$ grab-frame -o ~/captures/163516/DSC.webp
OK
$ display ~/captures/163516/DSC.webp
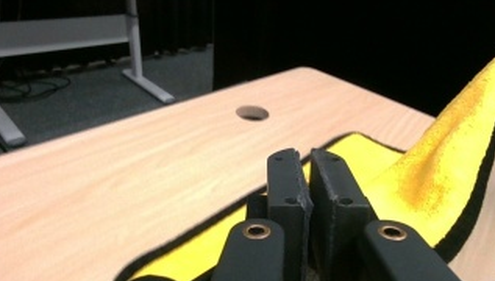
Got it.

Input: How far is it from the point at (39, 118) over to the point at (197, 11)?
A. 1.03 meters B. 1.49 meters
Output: B
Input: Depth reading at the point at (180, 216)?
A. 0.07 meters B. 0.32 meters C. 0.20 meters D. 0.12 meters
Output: B
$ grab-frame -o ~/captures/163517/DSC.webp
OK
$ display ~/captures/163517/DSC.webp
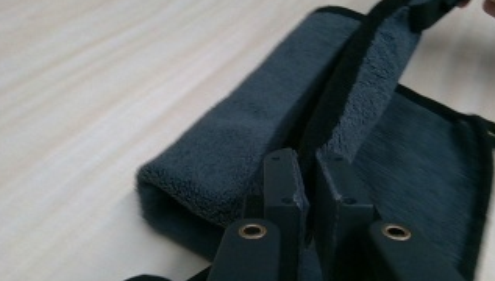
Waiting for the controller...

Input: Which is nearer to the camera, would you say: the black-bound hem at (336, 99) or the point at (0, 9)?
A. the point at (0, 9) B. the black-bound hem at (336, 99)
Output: B
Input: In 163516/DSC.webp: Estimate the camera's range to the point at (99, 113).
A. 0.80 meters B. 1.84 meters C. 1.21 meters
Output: B
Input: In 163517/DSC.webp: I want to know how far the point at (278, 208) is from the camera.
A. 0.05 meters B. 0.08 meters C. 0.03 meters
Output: B
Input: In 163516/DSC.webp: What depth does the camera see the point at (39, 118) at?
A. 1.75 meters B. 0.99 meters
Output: A
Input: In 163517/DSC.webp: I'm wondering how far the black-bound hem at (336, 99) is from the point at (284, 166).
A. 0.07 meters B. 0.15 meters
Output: A
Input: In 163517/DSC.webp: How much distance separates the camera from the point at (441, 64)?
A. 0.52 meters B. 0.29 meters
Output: B
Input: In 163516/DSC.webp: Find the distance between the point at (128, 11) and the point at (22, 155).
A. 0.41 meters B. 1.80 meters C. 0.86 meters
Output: B
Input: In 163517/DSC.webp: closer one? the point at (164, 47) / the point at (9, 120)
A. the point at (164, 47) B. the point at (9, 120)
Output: B
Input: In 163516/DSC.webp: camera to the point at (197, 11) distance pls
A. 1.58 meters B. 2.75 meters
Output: B
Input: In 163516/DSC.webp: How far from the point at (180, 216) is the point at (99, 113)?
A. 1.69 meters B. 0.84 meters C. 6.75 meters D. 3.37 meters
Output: A
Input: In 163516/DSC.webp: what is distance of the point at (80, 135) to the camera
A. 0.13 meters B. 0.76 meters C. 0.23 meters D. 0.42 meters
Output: D
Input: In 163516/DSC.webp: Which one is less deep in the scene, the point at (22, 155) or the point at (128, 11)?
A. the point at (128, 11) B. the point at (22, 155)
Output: B
